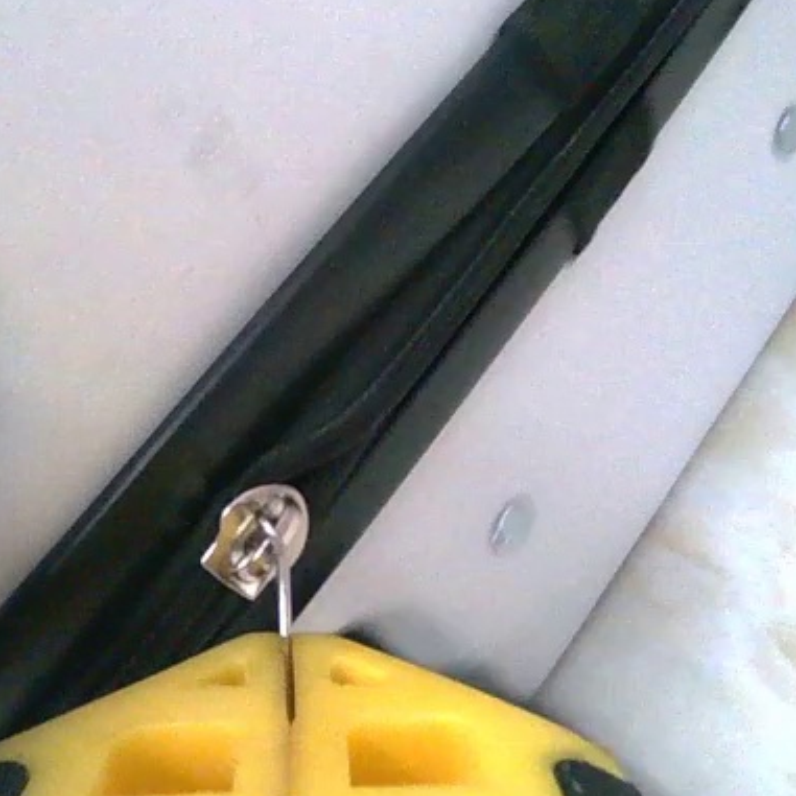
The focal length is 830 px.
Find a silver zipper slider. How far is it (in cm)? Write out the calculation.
Location: (262, 540)
Endpoints: (217, 577), (300, 494)
Apparent size = sqrt((300 - 217)^2 + (577 - 494)^2) = 117 px
Physical size: about 1.3 cm
Distance from the camera = focal length * physical size / apparent size = 830 * 1.3 / 117 = 9.2 cm
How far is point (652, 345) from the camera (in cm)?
16.2
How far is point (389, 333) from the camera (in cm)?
10.4
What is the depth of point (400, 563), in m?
0.124
